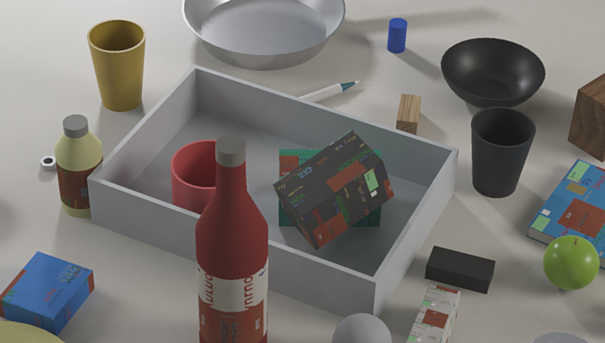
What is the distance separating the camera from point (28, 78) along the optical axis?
72.88 inches

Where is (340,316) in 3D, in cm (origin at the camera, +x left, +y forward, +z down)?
(-4.4, 152.6, 16.8)

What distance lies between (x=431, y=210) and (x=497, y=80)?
1.114ft

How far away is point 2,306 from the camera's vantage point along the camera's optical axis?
1.50 m

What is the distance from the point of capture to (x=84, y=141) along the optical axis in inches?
62.19

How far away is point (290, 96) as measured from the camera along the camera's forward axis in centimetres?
171.4

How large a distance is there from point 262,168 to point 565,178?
39.1cm

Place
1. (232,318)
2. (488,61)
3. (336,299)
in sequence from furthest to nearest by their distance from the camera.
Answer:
(488,61), (336,299), (232,318)

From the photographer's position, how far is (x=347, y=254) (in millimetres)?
1599

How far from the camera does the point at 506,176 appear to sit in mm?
1656

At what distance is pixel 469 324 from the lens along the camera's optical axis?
1522mm

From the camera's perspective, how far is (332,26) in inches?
76.09

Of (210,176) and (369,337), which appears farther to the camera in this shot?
(210,176)

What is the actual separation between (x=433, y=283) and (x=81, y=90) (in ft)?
1.93

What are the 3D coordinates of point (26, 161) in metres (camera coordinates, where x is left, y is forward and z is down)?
(0.360, 1.718, -0.013)

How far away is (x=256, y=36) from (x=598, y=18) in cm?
52.3

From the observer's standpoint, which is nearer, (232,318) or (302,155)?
(232,318)
